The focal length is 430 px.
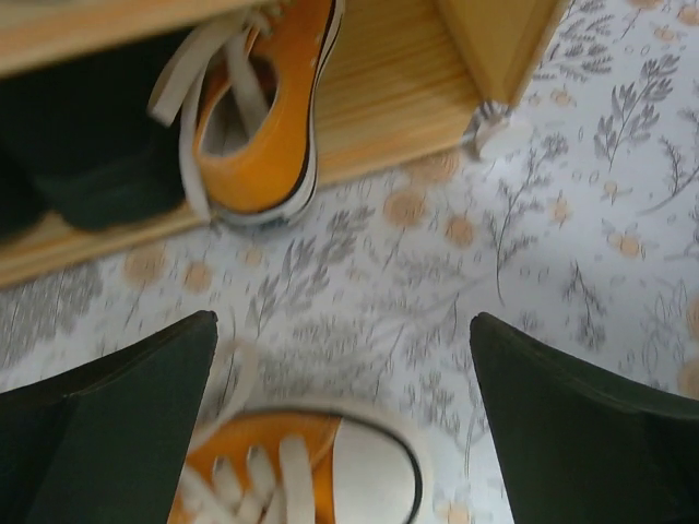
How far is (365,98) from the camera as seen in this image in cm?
29.2

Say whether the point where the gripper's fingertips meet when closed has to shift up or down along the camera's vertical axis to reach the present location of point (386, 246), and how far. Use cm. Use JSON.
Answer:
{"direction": "up", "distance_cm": 3.3}

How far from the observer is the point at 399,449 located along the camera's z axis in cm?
20.3

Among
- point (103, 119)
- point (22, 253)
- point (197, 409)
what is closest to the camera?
point (197, 409)

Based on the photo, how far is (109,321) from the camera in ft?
0.89

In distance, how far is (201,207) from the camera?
0.837 ft

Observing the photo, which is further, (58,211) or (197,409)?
(58,211)

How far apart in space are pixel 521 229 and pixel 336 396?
157 mm

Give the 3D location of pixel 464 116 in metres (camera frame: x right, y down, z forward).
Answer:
(0.075, -0.101, 0.282)

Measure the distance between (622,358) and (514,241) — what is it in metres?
0.09

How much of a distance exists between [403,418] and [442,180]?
0.510ft

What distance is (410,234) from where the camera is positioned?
0.910 feet

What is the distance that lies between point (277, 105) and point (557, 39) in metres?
0.24

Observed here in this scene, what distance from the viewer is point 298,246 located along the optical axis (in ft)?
0.92

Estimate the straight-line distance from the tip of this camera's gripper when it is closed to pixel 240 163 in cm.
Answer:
9.9

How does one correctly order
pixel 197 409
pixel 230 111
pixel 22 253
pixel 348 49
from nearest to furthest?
pixel 197 409
pixel 230 111
pixel 22 253
pixel 348 49

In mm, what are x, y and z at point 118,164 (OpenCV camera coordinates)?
(-126, -56, 227)

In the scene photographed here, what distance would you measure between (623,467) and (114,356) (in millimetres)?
106

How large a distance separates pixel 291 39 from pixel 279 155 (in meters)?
0.08

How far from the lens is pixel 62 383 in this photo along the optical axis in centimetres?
8.4

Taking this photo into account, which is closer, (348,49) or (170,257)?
(170,257)

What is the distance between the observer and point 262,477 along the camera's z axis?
0.19 meters

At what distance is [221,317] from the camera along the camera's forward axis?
0.27 m

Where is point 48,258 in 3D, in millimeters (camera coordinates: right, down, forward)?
(-194, -6, 268)

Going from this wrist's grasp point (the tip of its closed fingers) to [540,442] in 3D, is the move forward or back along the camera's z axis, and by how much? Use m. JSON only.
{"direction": "back", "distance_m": 0.054}

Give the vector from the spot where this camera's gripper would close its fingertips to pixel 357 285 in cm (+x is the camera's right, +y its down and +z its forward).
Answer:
(0.7, -0.8, 12.0)

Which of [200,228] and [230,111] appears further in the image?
[200,228]
